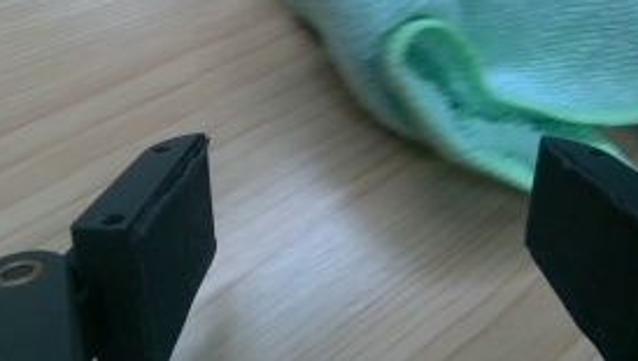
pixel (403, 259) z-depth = 140 mm
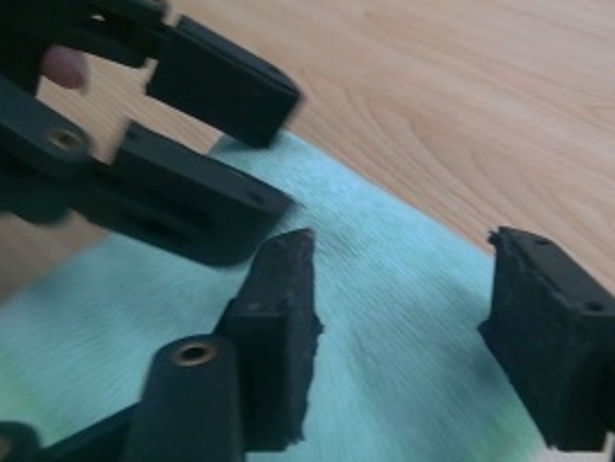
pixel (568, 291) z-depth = 72 mm
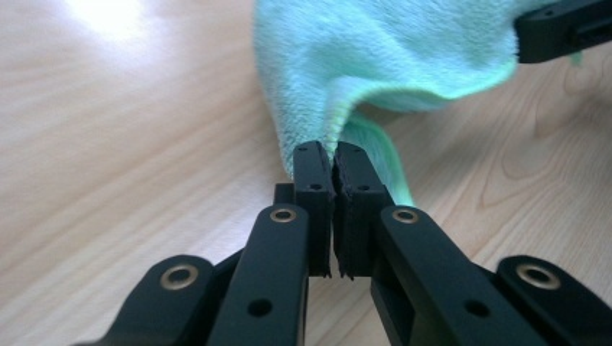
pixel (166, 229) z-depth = 139 mm
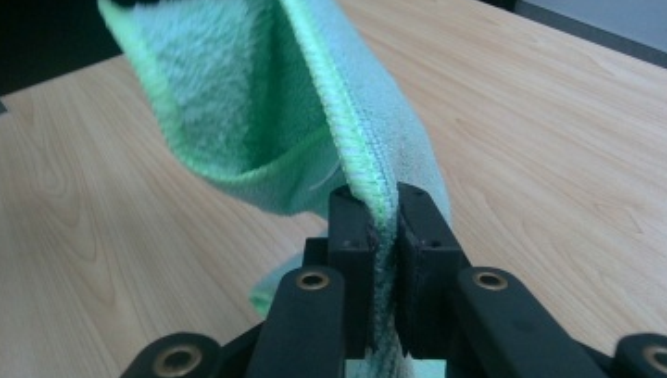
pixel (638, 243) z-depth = 251 mm
